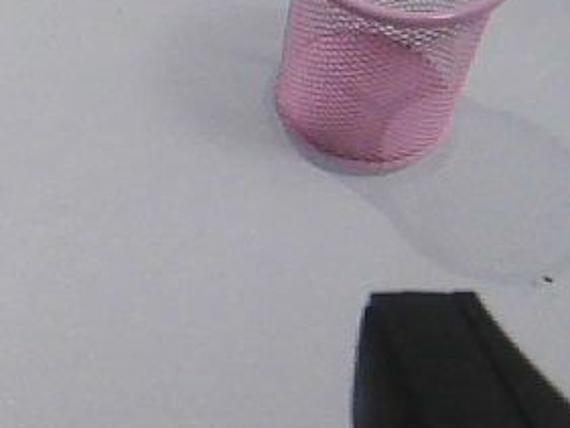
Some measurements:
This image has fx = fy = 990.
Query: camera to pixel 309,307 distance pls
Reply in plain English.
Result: I'd estimate 0.409 metres.
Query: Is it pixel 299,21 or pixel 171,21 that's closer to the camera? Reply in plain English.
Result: Pixel 299,21 is nearer the lens.
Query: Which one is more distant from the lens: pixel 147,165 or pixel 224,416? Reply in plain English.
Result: My answer is pixel 147,165.
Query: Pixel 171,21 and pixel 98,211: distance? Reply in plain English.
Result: Straight line: 0.119 metres.
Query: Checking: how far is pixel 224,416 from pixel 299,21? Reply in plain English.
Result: Estimated: 0.159 metres.
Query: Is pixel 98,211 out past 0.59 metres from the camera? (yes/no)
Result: no
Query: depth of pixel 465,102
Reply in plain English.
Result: About 0.478 metres.
